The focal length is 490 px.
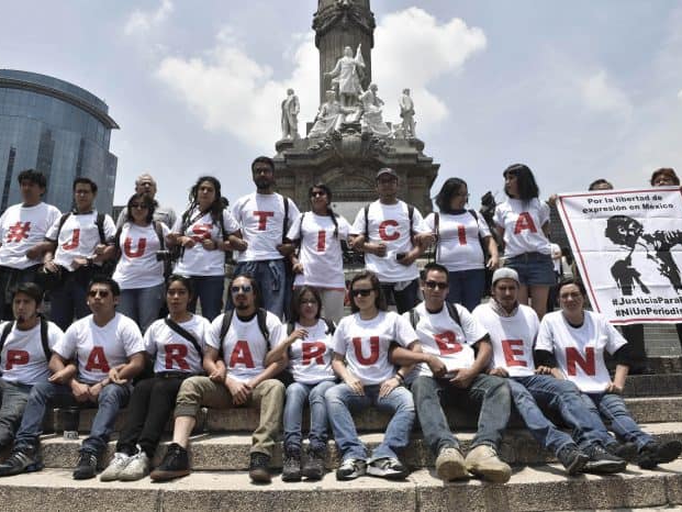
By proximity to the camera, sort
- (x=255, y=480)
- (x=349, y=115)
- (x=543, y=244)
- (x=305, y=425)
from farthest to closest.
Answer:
(x=349, y=115) → (x=543, y=244) → (x=305, y=425) → (x=255, y=480)

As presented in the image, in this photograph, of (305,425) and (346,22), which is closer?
(305,425)

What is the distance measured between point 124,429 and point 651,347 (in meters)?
9.71

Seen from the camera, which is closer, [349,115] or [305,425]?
[305,425]

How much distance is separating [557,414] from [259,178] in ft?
13.5

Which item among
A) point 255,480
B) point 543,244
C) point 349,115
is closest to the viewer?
point 255,480

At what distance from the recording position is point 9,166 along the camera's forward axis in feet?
245

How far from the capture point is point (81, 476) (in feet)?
12.9

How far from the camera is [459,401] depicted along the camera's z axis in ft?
15.2

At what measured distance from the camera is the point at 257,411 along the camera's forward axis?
4.72 meters

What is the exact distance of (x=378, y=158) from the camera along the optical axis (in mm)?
19560

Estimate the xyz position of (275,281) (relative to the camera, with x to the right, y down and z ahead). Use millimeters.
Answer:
(-793, 310, 5892)

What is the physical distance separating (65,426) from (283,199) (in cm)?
346

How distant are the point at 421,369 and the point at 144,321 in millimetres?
3192

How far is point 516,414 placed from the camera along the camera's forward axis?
15.1 ft

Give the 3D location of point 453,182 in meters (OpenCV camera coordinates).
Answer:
(1.39, -0.91, 6.06)

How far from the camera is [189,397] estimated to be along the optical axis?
4.38 m

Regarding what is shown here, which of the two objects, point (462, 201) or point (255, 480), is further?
point (462, 201)

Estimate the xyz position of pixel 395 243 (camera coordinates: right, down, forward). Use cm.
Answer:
(67, -15, 595)

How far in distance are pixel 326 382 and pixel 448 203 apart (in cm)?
278

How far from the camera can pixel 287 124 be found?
2205 cm

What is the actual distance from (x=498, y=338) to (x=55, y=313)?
16.7ft

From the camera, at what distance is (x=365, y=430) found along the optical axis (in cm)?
464
